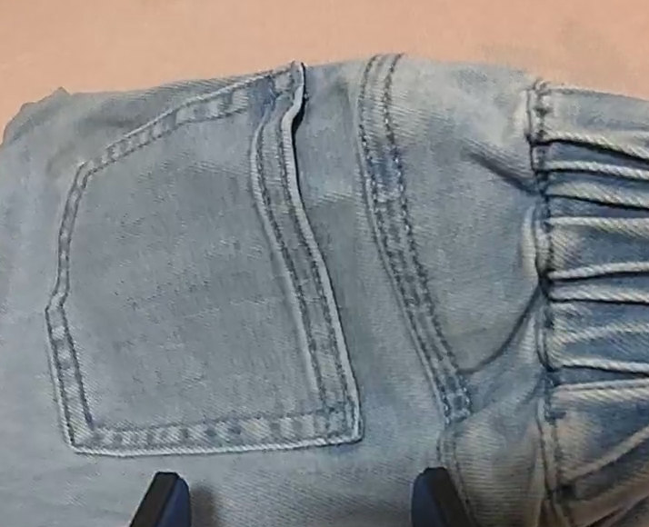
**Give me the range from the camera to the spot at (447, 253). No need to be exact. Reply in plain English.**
Around 120 mm.

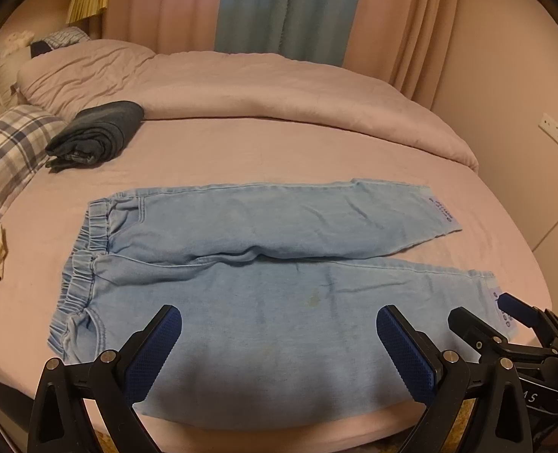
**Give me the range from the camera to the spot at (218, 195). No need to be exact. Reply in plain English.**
Around 347 mm.

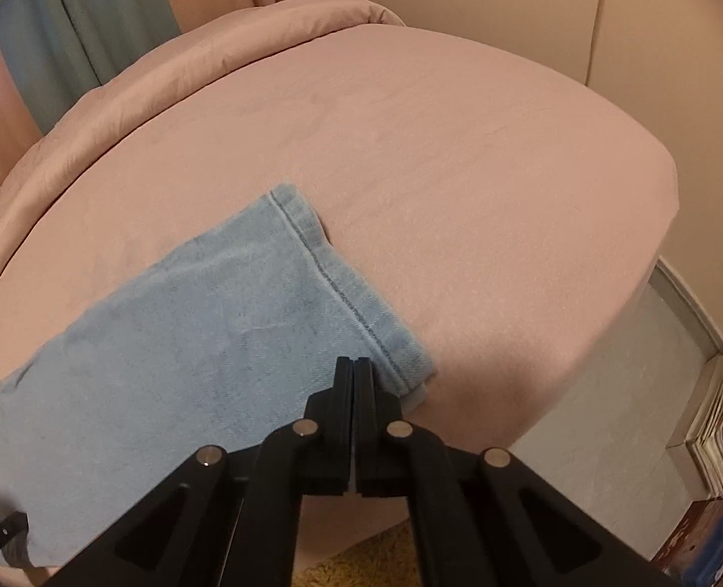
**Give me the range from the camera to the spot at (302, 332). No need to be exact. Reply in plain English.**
Around 139 mm.

